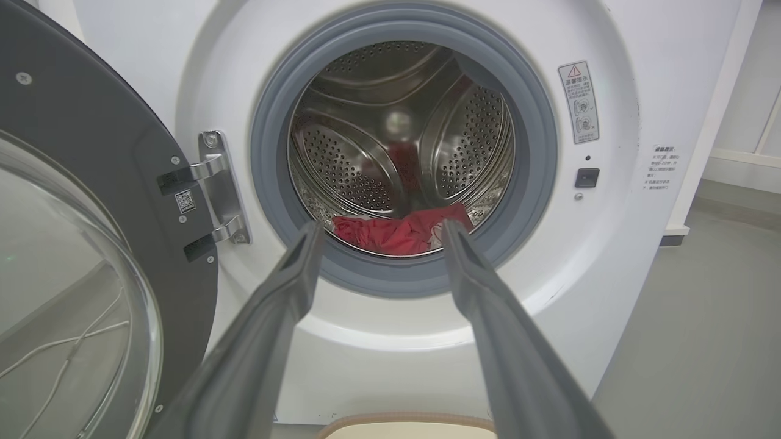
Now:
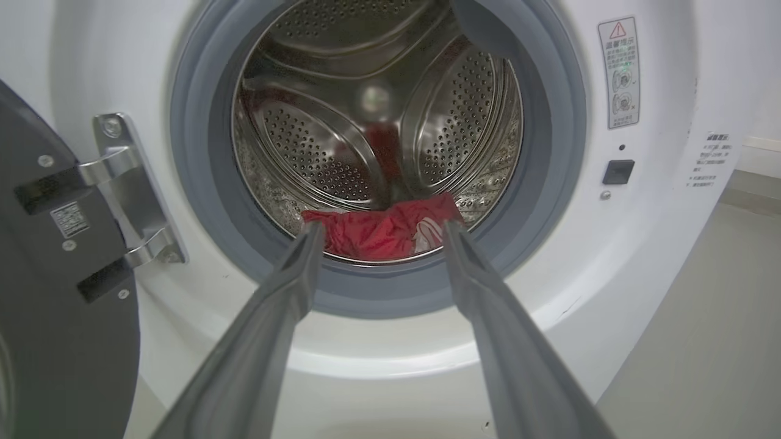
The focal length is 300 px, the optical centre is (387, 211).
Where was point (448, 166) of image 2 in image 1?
[462, 181]
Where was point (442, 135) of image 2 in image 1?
[456, 153]
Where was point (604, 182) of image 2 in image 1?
[576, 185]
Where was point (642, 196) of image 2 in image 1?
[609, 197]
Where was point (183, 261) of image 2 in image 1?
[248, 242]
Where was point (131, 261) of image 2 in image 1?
[215, 237]
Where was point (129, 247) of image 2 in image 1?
[214, 227]
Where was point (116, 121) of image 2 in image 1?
[215, 136]
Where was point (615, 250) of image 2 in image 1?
[591, 243]
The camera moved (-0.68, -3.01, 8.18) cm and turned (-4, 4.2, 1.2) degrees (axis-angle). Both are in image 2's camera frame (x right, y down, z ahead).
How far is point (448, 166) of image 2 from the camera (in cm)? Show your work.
Same point in image 1: (462, 181)
Lens distortion: small
Without the rotation = (462, 181) rotated by (4, -4.2, -1.2) degrees = (439, 159)
Shift in x = 439 - 448 = -9 px, too small to triangulate
Depth ~ 67.6 cm
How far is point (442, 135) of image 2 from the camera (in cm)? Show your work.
Same point in image 1: (456, 153)
Lens distortion: small
Without the rotation = (456, 153) rotated by (4, -4.2, -1.2) degrees = (433, 131)
Shift in x = 433 - 442 = -9 px, too small to triangulate
Depth ~ 64.3 cm
